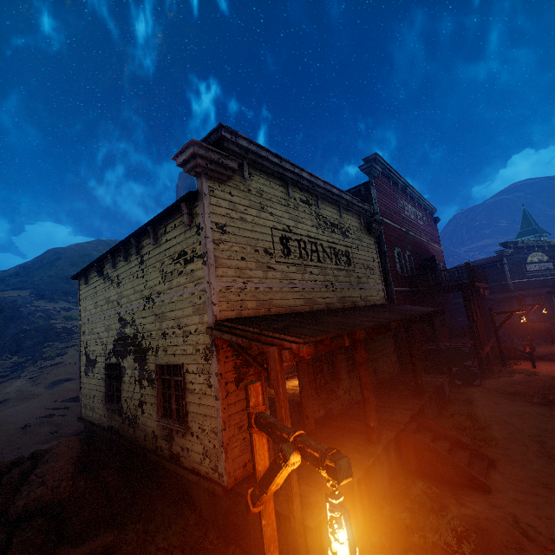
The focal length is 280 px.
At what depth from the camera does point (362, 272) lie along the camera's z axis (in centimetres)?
1195

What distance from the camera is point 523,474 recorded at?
20.7 ft

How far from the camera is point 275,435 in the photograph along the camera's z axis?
2.71 meters

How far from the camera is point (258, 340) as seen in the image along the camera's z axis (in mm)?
4949

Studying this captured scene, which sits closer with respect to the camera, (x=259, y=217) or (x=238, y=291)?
(x=238, y=291)

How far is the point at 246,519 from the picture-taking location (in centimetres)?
500

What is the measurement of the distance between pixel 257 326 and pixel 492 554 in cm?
528

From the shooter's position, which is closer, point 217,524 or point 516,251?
point 217,524

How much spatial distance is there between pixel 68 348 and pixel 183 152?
25584 millimetres

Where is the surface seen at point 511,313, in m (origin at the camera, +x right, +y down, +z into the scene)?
(12.90, 1.99, 15.31)

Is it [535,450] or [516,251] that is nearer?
[535,450]

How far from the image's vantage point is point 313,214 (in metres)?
9.84

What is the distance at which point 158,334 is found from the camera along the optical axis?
7.51 meters

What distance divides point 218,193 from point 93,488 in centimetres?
736

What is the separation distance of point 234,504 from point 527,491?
19.8 ft

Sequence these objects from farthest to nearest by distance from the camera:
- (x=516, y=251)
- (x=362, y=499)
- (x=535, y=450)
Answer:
(x=516, y=251) → (x=535, y=450) → (x=362, y=499)

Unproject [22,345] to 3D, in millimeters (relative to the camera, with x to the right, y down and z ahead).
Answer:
(-23827, 6351, 25891)

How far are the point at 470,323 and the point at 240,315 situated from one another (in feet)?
46.9

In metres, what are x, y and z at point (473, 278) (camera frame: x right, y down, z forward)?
(11.07, 0.07, 15.71)

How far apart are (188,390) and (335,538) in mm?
5131

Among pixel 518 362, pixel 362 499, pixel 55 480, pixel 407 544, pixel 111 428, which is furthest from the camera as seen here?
pixel 518 362

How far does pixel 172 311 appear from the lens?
7062 millimetres

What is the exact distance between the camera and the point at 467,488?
6.04 metres
